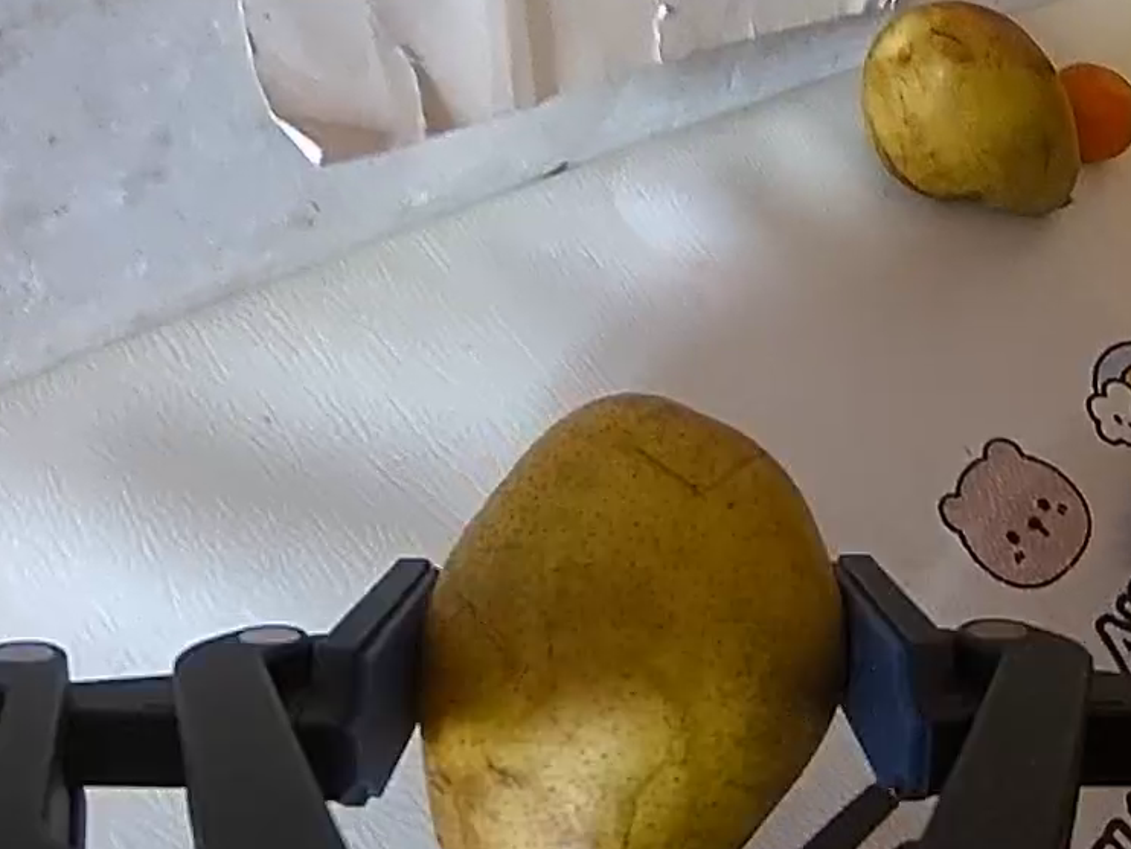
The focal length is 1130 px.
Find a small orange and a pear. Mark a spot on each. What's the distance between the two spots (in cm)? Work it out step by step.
Small orange: pixel (1107, 108), depth ~ 32.6 cm
Pear: pixel (633, 625), depth ~ 11.4 cm
Difference across the image ~ 17.6 cm
Depth difference = 32.6 - 11.4 = 21.2 cm
Straight-line distance = sqrt(difference across the image**2 + depth difference**2) = sqrt(17.6**2 + 21.2**2) = 27.6 cm
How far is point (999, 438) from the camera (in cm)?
24.1
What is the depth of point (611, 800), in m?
0.108
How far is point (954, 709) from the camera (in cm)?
9.9
